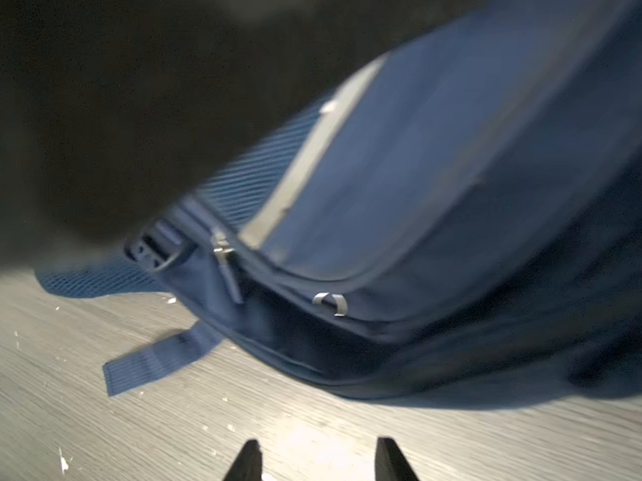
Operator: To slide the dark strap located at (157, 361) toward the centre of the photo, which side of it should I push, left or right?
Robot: left
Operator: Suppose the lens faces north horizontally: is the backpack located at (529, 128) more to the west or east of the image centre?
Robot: east
